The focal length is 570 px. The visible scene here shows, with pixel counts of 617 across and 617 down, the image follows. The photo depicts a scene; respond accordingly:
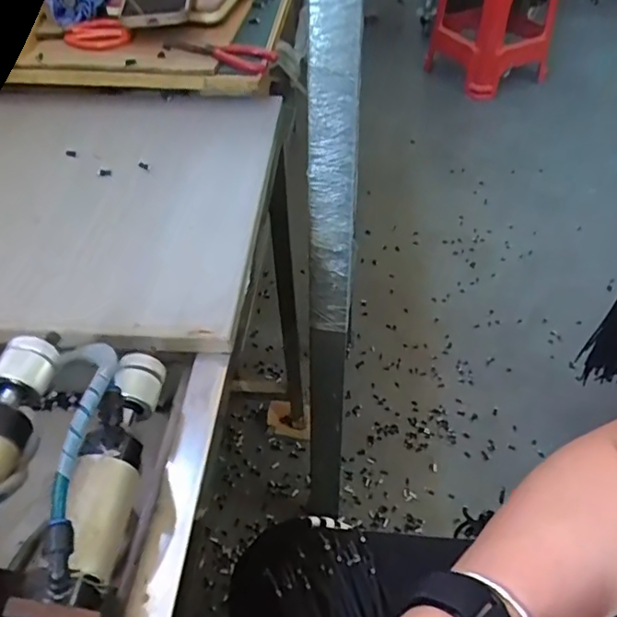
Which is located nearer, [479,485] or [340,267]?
[340,267]

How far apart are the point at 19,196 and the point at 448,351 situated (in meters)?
1.005

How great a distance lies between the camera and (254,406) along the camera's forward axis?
1.183 metres

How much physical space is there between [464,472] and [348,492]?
0.742 feet

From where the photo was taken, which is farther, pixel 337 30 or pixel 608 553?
pixel 337 30

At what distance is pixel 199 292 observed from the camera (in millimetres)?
427

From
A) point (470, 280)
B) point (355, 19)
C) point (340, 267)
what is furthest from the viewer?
point (470, 280)

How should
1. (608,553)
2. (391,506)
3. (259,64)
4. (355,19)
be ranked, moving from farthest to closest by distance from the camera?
1. (391,506)
2. (259,64)
3. (355,19)
4. (608,553)

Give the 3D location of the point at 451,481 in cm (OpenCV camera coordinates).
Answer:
(26.7, 32.2, 106.3)

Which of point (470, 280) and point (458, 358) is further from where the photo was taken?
point (470, 280)

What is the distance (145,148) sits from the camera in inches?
22.70

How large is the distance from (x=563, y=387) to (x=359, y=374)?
0.438 m

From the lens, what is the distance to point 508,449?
1.119 m

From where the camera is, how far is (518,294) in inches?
54.40

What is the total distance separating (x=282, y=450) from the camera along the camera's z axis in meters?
1.110

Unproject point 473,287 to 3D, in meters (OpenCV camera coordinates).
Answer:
(0.420, -0.053, 1.447)

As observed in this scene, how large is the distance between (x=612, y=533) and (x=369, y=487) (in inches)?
31.11

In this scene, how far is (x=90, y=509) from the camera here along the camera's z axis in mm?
282

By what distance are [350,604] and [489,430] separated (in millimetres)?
786

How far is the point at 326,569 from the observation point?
48.4cm

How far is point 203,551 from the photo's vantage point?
3.219ft

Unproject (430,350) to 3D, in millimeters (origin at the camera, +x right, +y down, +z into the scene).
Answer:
(281, 97, 1312)

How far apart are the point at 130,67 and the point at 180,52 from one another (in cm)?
5.8
